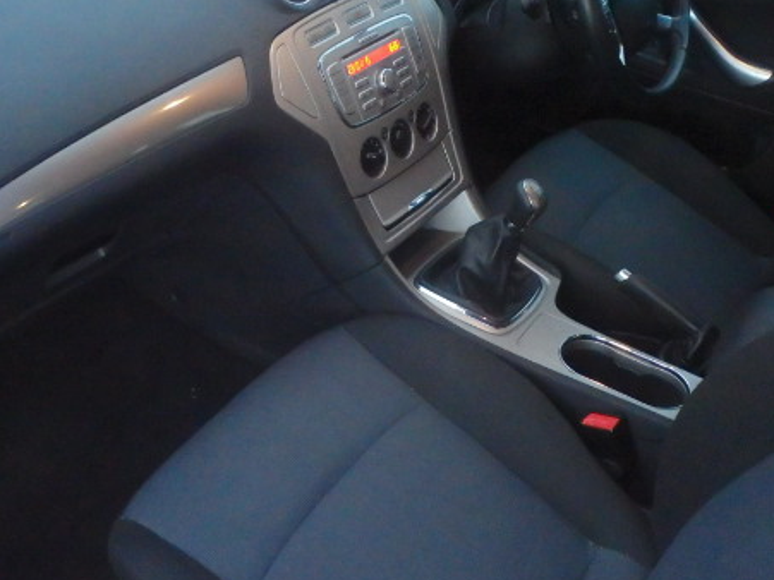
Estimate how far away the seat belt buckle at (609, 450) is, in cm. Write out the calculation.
Endpoints: (585, 414), (631, 472)
True size: about 9.1 cm
Size in pixels = sqrt((631 - 585)^2 + (472 - 414)^2) = 74 px
Focal length: about 890 px
Distance from the camera = focal length * true size / size in pixels = 890 * 9.1 / 74 = 109.4 cm
